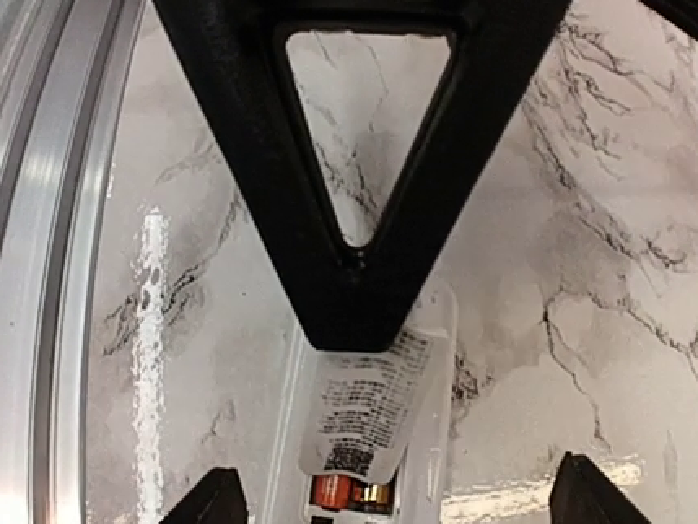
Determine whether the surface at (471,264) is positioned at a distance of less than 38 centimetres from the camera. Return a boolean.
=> true
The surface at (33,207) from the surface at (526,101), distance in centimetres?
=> Looks like 20.5 centimetres.
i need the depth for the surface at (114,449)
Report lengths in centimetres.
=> It's 15.6 centimetres away.
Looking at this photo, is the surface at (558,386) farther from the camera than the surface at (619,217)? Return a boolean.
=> false
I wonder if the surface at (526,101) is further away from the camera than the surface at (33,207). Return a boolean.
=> true
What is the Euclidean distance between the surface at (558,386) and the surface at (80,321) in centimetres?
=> Approximately 15.8 centimetres.
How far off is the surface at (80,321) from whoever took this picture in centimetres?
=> About 17.2 centimetres.
